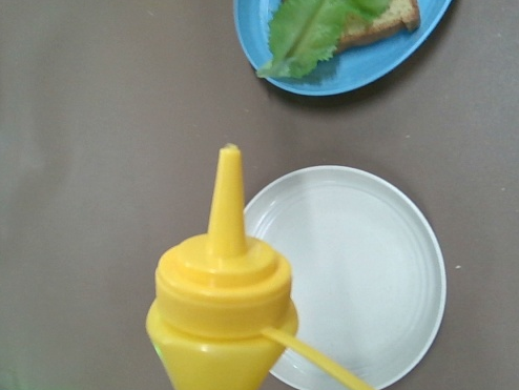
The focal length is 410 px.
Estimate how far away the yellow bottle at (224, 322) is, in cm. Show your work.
Actual size ≈ 3.7 cm
Opposite edges: (156, 290), (284, 350)
Size in pixels = √((284 - 156)² + (350 - 290)²) = 141 px
Depth = focal length × actual size / size in pixels = 410 × 3.7 / 141 = 10.8 cm
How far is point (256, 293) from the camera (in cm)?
10.3
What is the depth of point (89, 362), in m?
0.538
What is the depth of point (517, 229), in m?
0.300
